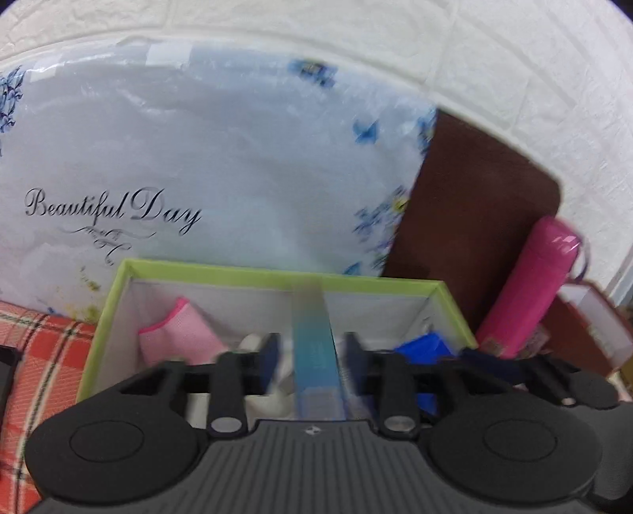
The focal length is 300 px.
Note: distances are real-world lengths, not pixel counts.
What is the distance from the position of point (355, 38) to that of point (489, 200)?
0.182 m

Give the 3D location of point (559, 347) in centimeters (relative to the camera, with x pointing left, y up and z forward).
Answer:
(-32.4, -10.5, 27.4)

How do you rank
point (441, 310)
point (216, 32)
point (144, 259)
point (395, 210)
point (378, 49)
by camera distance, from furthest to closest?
point (441, 310), point (395, 210), point (144, 259), point (378, 49), point (216, 32)

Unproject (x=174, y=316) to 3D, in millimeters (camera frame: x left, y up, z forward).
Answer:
(114, -41, 222)

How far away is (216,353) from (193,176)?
0.470 ft

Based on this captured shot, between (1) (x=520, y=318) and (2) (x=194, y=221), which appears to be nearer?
(2) (x=194, y=221)

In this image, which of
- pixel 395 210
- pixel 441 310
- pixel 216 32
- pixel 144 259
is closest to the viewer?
pixel 216 32

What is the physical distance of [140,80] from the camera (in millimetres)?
136

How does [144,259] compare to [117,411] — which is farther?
[144,259]

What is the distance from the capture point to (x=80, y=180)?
0.164 metres

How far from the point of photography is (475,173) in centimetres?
21.4

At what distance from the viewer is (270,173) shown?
192 millimetres

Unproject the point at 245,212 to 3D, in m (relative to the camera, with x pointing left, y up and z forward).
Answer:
(0.048, 0.040, 0.207)

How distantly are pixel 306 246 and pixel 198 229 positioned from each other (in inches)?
3.35

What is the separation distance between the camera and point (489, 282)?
0.300 meters

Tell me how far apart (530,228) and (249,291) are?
0.999ft

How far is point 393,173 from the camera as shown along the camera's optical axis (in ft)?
0.675

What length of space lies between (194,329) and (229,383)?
0.165 metres

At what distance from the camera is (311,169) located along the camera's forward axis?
0.640ft

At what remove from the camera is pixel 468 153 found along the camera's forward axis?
202mm

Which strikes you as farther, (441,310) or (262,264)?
(441,310)

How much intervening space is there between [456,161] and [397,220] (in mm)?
71

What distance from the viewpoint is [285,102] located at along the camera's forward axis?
0.165 meters
